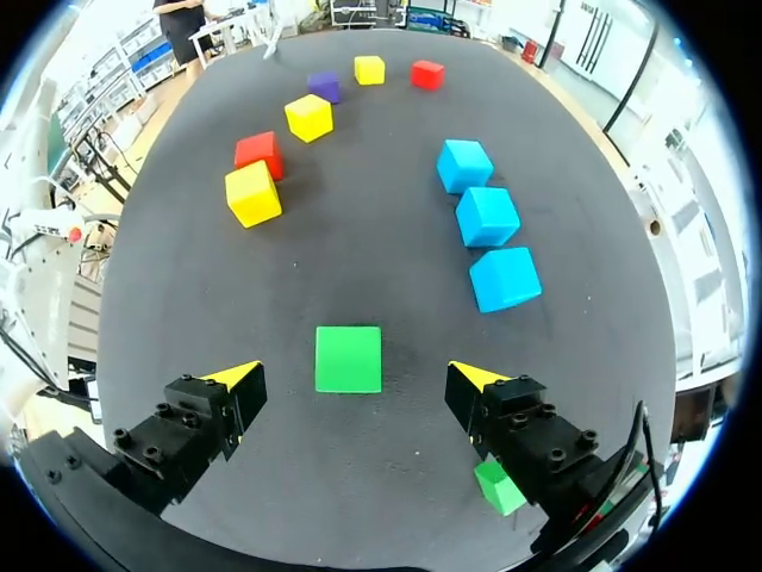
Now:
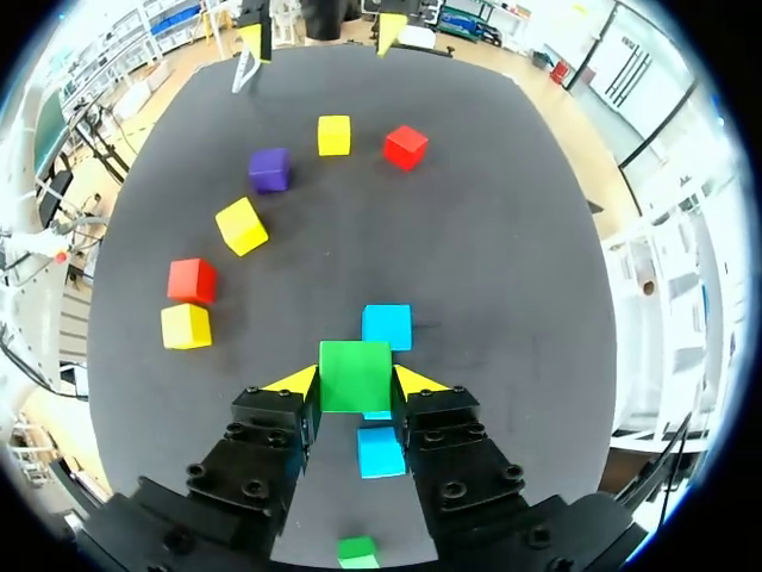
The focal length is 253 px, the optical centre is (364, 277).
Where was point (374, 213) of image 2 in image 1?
[419, 112]
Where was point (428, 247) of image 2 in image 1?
[469, 130]
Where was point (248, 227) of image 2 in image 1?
[319, 107]
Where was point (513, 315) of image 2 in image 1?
[554, 179]
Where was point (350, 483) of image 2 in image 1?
[476, 352]
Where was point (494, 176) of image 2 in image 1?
[500, 97]
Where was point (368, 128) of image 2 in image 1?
[393, 69]
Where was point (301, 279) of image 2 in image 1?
[372, 150]
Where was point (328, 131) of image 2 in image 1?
[364, 65]
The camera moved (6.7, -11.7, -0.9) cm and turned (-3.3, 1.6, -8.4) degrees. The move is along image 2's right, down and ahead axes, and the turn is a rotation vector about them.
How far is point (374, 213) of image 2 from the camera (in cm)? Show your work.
In image 1: (419, 112)
Lens distortion: too large to triangulate
Depth ≈ 21.6 cm
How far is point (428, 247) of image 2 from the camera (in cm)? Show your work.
In image 1: (469, 130)
Lens distortion: too large to triangulate
Depth ≈ 21.1 cm
